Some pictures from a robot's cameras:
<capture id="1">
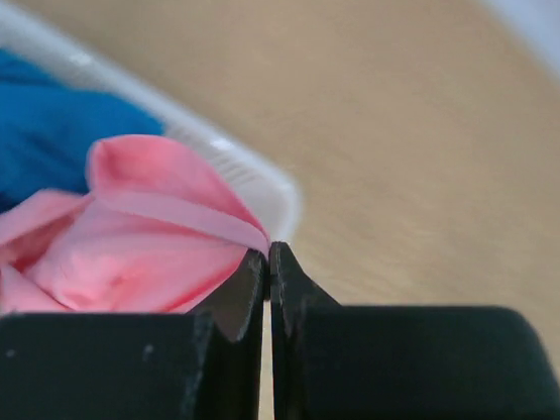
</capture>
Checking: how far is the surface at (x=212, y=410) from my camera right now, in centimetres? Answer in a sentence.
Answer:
I'd estimate 4.0 cm.
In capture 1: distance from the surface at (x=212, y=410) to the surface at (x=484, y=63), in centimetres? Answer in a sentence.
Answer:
I'd say 66.6 cm.
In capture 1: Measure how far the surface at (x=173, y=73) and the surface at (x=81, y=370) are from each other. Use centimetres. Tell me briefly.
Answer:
Estimated: 44.3 cm.
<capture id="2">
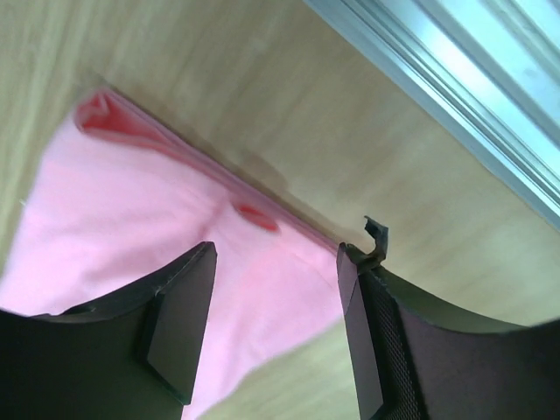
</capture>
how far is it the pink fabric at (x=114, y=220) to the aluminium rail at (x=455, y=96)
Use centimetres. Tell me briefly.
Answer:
19.2 cm or so.
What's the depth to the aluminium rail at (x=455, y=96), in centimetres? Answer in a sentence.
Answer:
I'd estimate 15.4 cm.
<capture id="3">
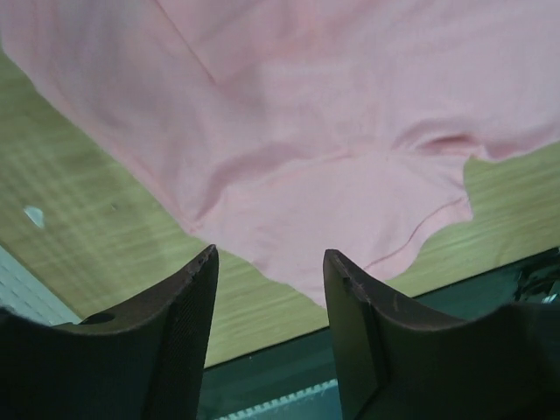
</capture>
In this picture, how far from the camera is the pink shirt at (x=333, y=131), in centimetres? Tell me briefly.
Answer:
Close to 22.9 cm.
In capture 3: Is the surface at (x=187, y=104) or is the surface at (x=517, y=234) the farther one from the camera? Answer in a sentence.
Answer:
The surface at (x=517, y=234) is more distant.
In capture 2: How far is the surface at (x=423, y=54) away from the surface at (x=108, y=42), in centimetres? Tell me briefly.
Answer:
Looks like 13.4 cm.
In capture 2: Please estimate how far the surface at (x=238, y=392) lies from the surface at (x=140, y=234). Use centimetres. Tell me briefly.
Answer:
Close to 18.9 cm.
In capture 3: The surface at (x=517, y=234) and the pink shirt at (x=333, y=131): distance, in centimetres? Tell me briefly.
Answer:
Roughly 25.5 cm.
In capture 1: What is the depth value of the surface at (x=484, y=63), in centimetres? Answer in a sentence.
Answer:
The surface at (x=484, y=63) sits about 58.0 cm away.
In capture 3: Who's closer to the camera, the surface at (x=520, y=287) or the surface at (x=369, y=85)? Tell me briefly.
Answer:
Looks like the surface at (x=369, y=85).
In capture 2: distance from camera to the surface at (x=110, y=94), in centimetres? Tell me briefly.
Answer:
Around 15.7 cm.
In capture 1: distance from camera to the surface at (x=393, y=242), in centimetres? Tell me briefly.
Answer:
Close to 54.1 cm.
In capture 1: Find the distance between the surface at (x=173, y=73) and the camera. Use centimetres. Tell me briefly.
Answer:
Depth: 43.1 cm.
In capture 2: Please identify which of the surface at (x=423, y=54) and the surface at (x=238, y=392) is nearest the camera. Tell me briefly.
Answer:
Closer: the surface at (x=423, y=54)
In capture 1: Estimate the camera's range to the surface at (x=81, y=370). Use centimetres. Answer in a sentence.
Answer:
The surface at (x=81, y=370) sits about 3.1 cm away.
